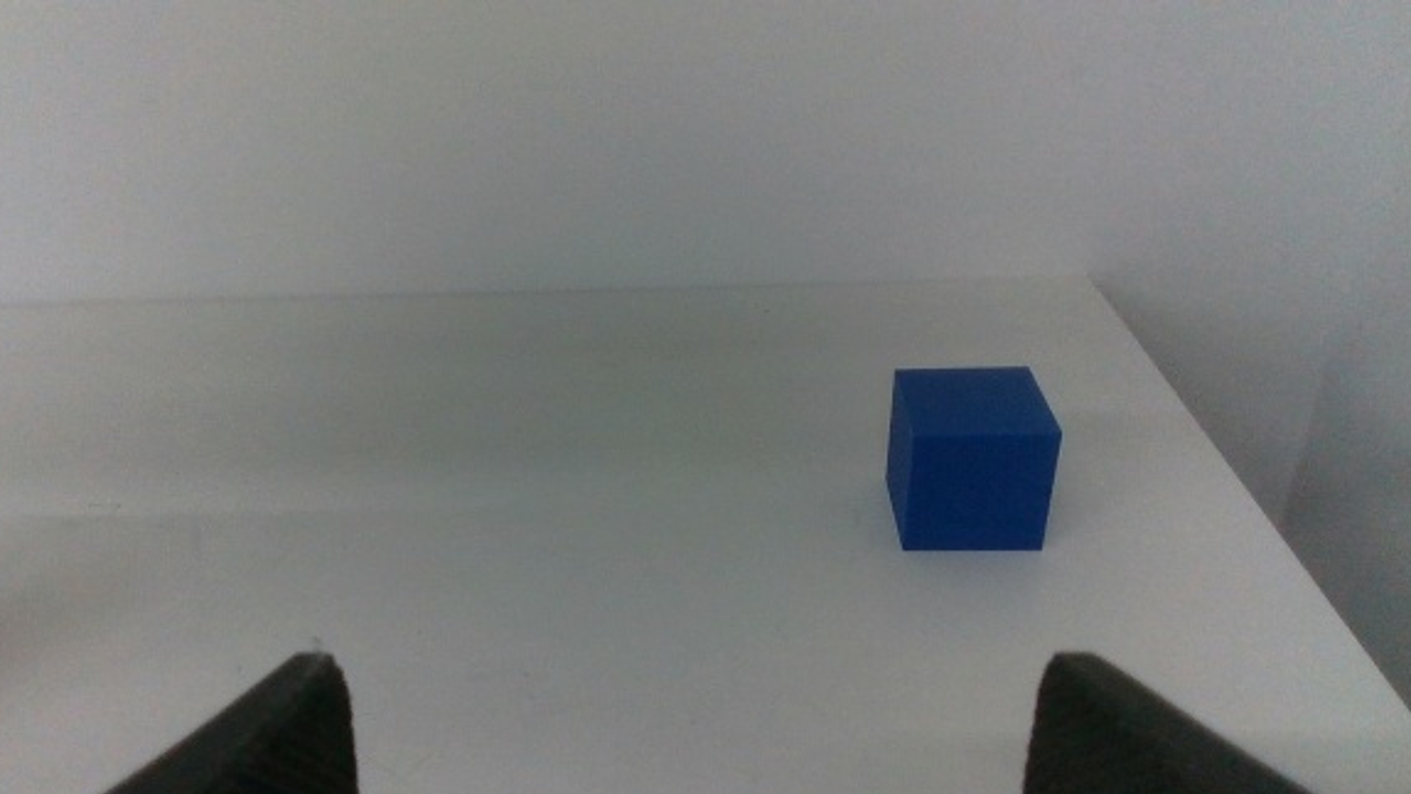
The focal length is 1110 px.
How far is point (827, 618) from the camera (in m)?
0.391
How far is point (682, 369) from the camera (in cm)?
55.5
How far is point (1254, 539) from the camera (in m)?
0.415
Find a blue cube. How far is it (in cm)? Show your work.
Pixel: (972, 426)
Endpoints: (973, 369), (973, 549)
Span in pixels = 549 - 369 = 180 px
Actual span: about 6.8 cm
Depth = focal length * actual span / span in pixels = 1110 * 6.8 / 180 = 41.9 cm
